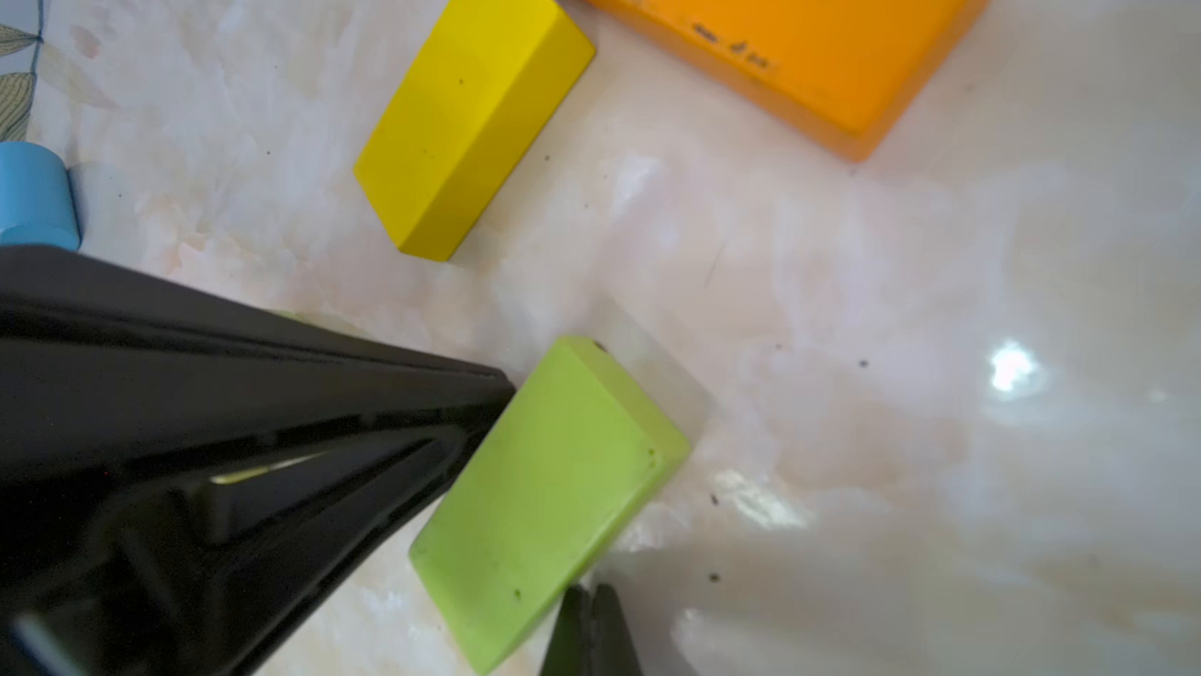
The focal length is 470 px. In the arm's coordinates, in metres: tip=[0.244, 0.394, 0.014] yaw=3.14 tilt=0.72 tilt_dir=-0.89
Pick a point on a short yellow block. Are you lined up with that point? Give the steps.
Short yellow block: pixel (502, 59)
Where the gripper would land if lowered vertically: (611, 616)
Gap right in the image ≈ -0.016 m
Gap up in the image ≈ 0.107 m
Image right, in the arm's axes = (cos(yaw), sin(yaw)) = (cos(3.14), sin(3.14)) = (-1.000, 0.002)
Image up, in the arm's axes = (-sin(yaw), cos(yaw)) = (-0.002, -1.000)
Move = gap right × image right + gap up × image up = -0.016 × (-1.000, 0.002) + 0.107 × (-0.002, -1.000) = (0.016, -0.107) m
New position = tip + move = (0.244, 0.394) + (0.016, -0.107) = (0.260, 0.287) m
Length of the move = √(0.016² + (-0.107)²) = 0.108 m
Lined up (within 0.02 m)? 0.108 ≥ 0.02, so no
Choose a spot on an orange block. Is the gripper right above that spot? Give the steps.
Orange block: pixel (822, 26)
Where the gripper would land if lowered vertically: (611, 616)
Gap right in the image ≈ 0.044 m
Gap up in the image ≈ 0.093 m
Image right, in the arm's axes = (cos(yaw), sin(yaw)) = (cos(3.14), sin(3.14)) = (-1.000, 0.002)
Image up, in the arm's axes = (-sin(yaw), cos(yaw)) = (-0.002, -1.000)
Move = gap right × image right + gap up × image up = 0.044 × (-1.000, 0.002) + 0.093 × (-0.002, -1.000) = (-0.044, -0.093) m
New position = tip + move = (0.244, 0.394) + (-0.044, -0.093) = (0.200, 0.301) m
Length of the move = √((-0.044)² + (-0.093)²) = 0.103 m
Lined up (within 0.02 m)? 0.103 ≥ 0.02, so no
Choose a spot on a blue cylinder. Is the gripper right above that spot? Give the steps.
Blue cylinder: pixel (41, 197)
Where the gripper would land if lowered vertically: (611, 616)
Gap right in the image ≈ -0.332 m
Gap up in the image ≈ 0.137 m
Image right, in the arm's axes = (cos(yaw), sin(yaw)) = (cos(3.14), sin(3.14)) = (-1.000, 0.002)
Image up, in the arm's axes = (-sin(yaw), cos(yaw)) = (-0.002, -1.000)
Move = gap right × image right + gap up × image up = -0.332 × (-1.000, 0.002) + 0.137 × (-0.002, -1.000) = (0.332, -0.138) m
New position = tip + move = (0.244, 0.394) + (0.332, -0.138) = (0.576, 0.256) m
Length of the move = √(0.332² + (-0.138)²) = 0.360 m
Lined up (within 0.02 m)? 0.360 ≥ 0.02, so no
